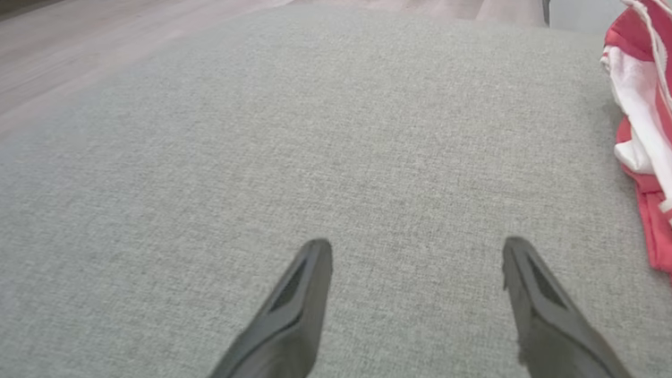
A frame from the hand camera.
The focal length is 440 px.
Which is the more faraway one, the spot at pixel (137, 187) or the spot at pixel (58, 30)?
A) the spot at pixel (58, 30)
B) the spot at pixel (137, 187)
A
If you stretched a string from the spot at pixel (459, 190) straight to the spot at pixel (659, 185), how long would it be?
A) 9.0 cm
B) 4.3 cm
A
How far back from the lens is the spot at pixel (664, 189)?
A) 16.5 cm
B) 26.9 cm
A
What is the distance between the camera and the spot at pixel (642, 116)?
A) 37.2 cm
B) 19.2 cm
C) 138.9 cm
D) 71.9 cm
B
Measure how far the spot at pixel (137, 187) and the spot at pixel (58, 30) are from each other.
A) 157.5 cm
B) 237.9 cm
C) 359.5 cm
A
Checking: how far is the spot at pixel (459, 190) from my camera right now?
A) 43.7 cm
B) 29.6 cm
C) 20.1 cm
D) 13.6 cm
C
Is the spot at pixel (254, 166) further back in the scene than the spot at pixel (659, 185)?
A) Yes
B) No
A
